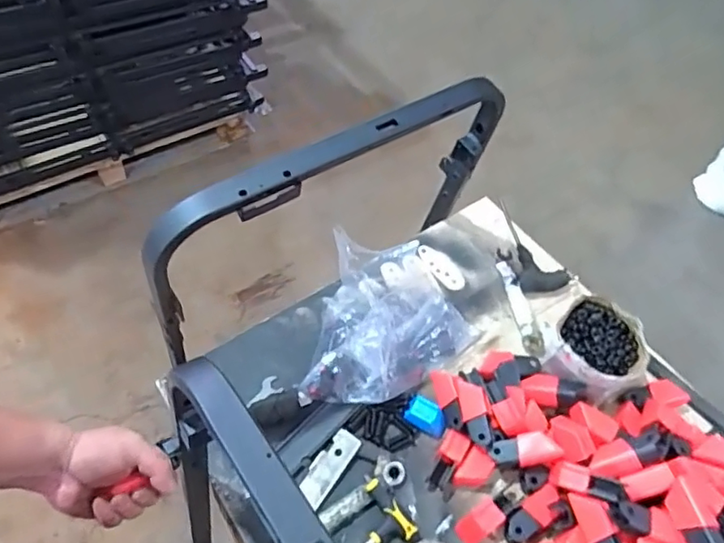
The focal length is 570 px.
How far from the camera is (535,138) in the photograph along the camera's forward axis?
7.443ft

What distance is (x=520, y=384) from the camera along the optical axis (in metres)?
0.782

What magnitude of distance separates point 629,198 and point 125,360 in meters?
1.900

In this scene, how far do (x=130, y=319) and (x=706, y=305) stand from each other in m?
1.932

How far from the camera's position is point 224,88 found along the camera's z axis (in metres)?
1.974

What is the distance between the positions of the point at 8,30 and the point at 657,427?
1697 mm

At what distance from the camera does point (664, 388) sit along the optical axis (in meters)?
0.811

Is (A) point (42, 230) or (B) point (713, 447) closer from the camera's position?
(B) point (713, 447)

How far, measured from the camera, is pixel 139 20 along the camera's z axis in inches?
62.99

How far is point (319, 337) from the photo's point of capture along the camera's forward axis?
816 millimetres

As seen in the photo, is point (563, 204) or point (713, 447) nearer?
point (713, 447)

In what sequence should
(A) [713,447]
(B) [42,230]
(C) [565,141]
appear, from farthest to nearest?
(C) [565,141] > (B) [42,230] > (A) [713,447]

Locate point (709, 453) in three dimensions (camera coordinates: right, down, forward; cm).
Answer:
(43.3, 22.7, 74.1)

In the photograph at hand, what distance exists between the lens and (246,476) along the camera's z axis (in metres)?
0.391

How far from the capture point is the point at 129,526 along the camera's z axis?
4.355 feet

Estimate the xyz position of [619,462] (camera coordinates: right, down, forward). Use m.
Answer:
(0.305, 0.227, 0.700)

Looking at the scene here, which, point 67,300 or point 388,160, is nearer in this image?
point 67,300

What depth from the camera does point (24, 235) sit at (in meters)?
1.827

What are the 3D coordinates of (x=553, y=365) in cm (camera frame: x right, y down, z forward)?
(25.7, 12.7, 79.0)

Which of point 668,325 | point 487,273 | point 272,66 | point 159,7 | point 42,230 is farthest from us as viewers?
point 272,66

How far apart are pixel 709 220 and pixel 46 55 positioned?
2.348 meters

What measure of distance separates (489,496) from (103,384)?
49.28 inches

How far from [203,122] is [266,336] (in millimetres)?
1439
